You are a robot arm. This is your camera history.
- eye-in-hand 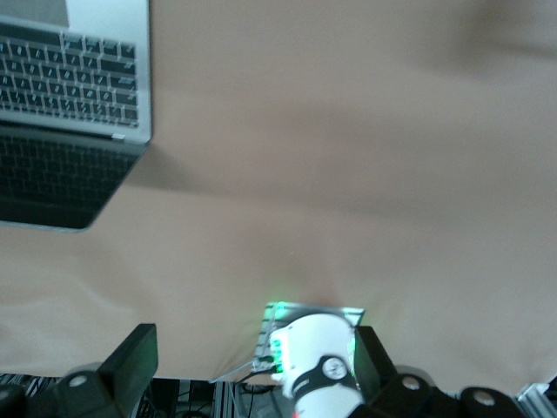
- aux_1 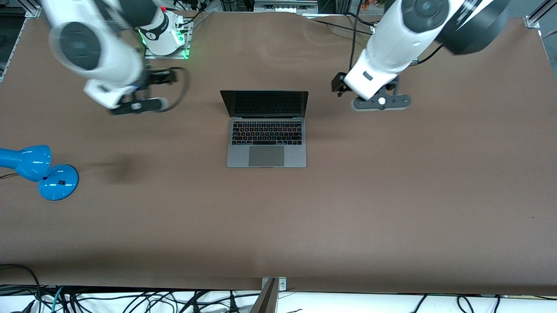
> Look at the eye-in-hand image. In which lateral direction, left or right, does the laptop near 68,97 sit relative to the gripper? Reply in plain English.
To line up with the laptop near 68,97, the gripper must shift left.
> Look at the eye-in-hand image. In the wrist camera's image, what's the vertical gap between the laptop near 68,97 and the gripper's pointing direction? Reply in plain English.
Viewed through the wrist-mounted camera, the laptop near 68,97 is displaced vertically from the gripper's boresight by 17.0 cm up.
